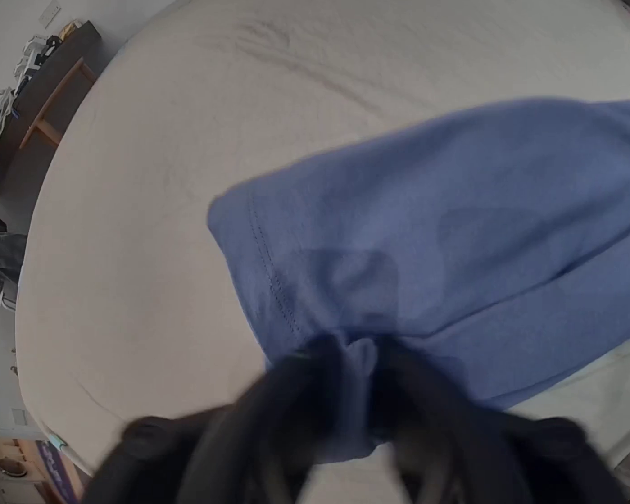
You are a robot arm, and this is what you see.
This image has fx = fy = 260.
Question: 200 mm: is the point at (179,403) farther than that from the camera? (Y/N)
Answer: N

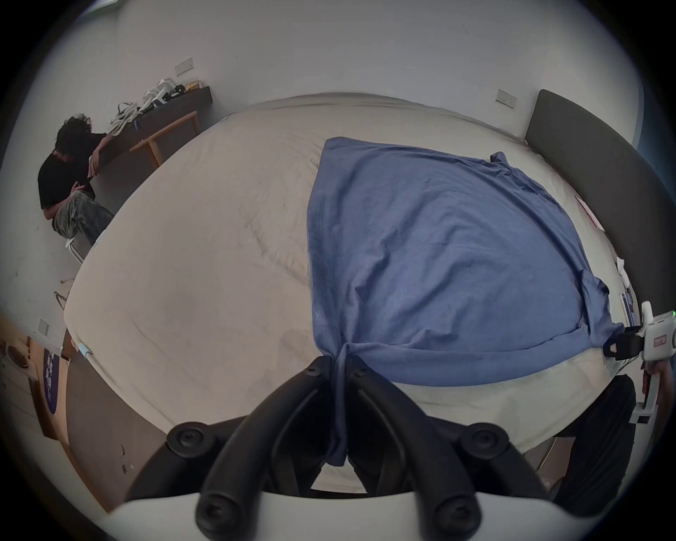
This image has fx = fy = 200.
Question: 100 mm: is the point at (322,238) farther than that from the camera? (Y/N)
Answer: Y

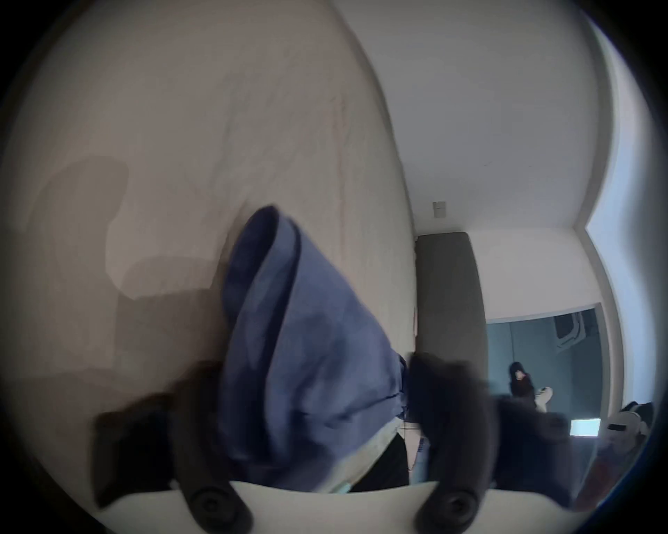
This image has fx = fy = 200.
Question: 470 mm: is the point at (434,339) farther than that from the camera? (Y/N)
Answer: Y

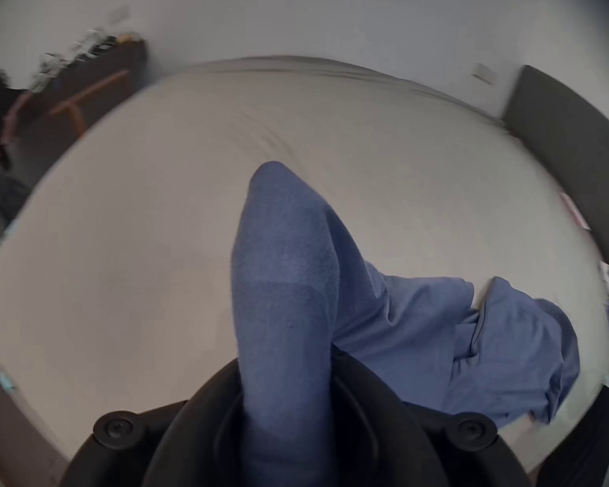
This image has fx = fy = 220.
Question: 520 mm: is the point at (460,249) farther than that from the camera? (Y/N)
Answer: N

